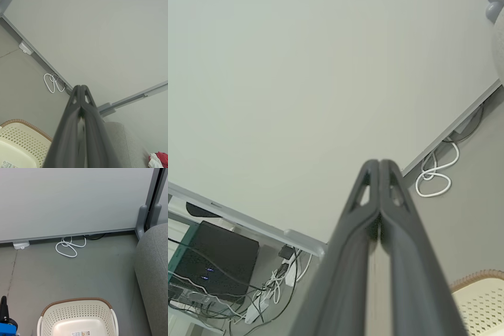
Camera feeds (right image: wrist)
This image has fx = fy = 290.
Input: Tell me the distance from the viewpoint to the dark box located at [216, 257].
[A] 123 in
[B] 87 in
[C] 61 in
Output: [B] 87 in
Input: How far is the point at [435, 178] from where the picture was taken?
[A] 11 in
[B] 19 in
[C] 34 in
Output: [C] 34 in
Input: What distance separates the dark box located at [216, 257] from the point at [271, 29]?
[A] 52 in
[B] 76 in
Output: [B] 76 in
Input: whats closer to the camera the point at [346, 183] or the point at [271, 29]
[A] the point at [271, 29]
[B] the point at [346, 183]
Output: [A] the point at [271, 29]
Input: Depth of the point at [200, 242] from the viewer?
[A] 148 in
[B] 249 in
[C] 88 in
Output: [C] 88 in
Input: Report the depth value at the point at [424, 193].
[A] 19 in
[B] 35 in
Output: [B] 35 in
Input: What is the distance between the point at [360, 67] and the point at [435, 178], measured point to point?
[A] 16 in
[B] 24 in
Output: [A] 16 in
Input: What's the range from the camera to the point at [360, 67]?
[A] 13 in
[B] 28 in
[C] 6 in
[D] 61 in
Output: [B] 28 in
